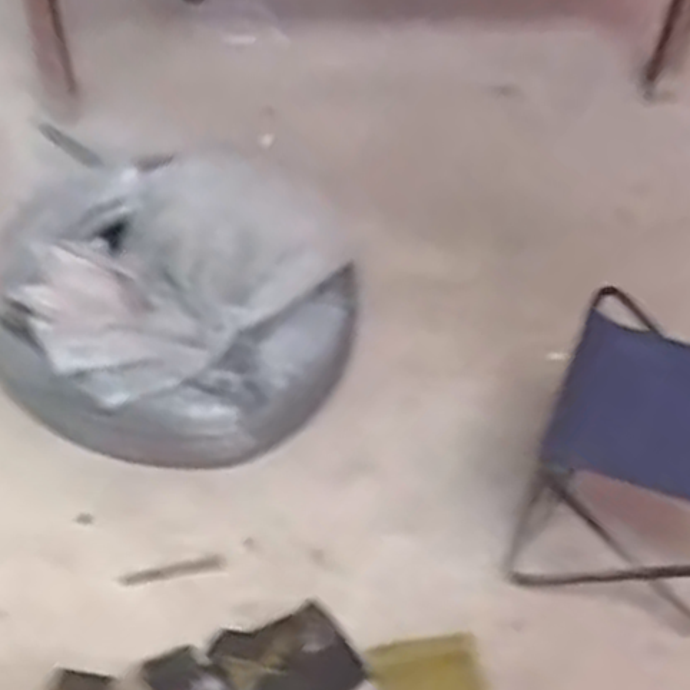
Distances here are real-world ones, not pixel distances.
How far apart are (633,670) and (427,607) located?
29.1 cm

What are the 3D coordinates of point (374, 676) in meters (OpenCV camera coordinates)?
(0.038, 0.430, 1.395)

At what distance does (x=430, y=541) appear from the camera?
160.4 centimetres

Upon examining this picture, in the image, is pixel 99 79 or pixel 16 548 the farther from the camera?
pixel 99 79

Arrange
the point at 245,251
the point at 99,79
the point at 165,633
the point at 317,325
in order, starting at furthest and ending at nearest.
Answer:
the point at 99,79, the point at 245,251, the point at 317,325, the point at 165,633

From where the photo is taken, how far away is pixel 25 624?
140.8cm

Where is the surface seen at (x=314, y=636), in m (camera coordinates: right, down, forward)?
(-0.042, 0.396, 1.461)

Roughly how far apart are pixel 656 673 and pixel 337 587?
450 millimetres

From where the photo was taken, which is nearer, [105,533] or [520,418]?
[105,533]

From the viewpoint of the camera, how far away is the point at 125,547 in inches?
60.67

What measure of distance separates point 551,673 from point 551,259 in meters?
0.891

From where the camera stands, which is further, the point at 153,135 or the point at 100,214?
the point at 153,135

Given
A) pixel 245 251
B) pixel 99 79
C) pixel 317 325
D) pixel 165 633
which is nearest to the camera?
pixel 165 633

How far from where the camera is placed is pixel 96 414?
149.0 centimetres

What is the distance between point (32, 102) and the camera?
2060 mm

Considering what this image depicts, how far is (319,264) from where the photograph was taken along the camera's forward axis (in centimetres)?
168.6

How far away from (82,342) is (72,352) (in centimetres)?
2.2

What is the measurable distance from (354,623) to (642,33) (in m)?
1.384

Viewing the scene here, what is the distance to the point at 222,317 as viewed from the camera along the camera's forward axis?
1.594 metres

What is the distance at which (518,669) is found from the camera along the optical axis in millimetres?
1457

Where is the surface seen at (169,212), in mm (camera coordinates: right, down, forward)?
(-279, -209, 1753)

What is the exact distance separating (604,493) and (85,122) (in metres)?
1.237

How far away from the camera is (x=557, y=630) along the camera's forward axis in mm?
1500
